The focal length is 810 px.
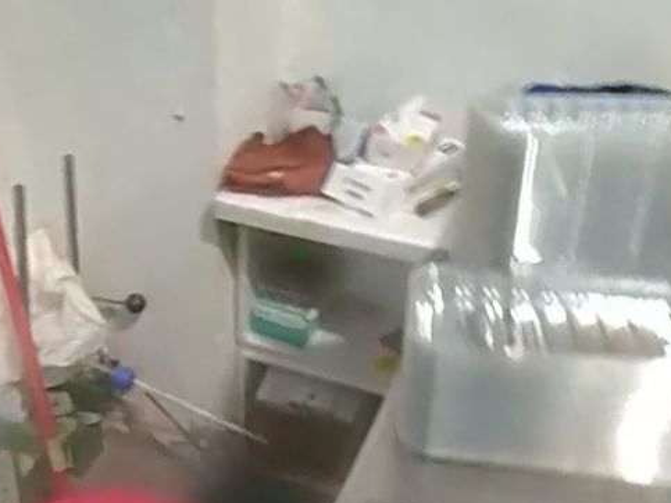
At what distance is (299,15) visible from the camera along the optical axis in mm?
1551

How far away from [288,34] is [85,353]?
71.9 cm

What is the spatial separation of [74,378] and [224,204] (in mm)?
453

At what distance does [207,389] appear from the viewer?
4.977 ft

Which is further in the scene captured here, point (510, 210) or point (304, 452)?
point (304, 452)

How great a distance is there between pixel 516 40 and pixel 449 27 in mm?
160

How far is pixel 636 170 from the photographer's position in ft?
2.17

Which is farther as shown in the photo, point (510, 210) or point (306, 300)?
point (306, 300)

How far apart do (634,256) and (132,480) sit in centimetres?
126.8

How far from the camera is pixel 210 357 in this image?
1488 millimetres

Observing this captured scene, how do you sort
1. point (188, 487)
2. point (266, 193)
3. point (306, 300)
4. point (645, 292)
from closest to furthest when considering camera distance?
point (645, 292) → point (266, 193) → point (306, 300) → point (188, 487)

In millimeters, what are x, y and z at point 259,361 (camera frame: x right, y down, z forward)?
(-146, 207, 1518)

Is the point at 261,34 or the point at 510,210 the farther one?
the point at 261,34

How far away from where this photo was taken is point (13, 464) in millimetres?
1408

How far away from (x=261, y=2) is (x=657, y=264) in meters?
1.00

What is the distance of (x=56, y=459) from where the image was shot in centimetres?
133.4

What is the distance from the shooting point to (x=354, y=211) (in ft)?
4.10

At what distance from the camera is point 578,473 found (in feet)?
2.14

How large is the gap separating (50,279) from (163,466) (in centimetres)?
55.9

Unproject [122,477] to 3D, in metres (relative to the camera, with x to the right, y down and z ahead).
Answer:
(-0.441, 0.465, 1.665)

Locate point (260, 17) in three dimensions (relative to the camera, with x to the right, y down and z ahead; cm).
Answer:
(-14.5, -44.1, 152.5)

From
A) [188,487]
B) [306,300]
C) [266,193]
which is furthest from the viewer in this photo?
[188,487]

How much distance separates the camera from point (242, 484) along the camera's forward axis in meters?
1.57
